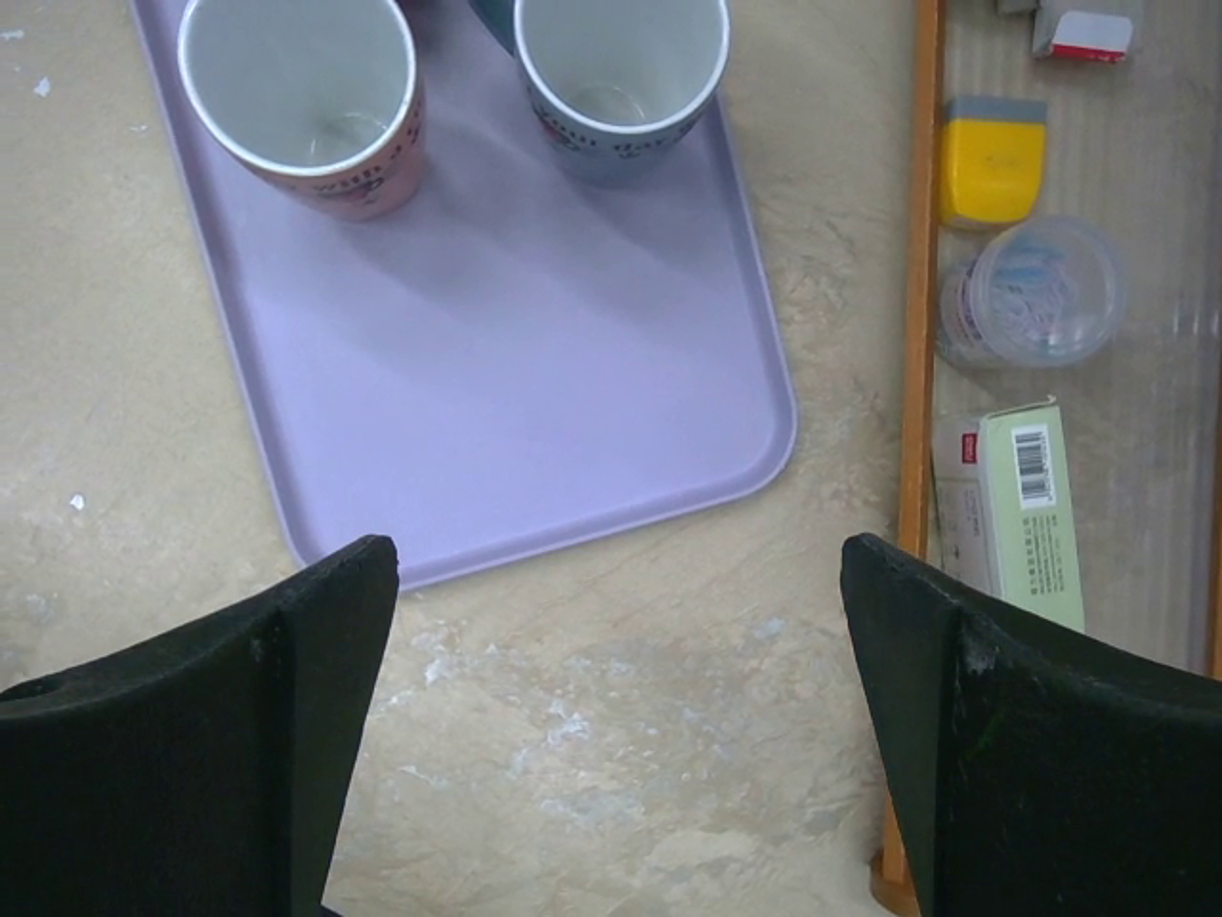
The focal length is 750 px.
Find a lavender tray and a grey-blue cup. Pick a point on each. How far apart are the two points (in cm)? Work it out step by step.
Lavender tray: pixel (527, 363), depth ≈ 32.2 cm
Grey-blue cup: pixel (621, 75), depth ≈ 31.4 cm
Gap across the image ≈ 12.7 cm
Depth gap = 32.2 − 31.4 = 0.8 cm
Distance = √(gap across the image² + depth gap²) = √(12.7² + 0.8²) = 12.7 cm
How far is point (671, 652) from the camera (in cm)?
33.9
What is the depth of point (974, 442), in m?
0.302
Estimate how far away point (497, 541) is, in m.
0.323
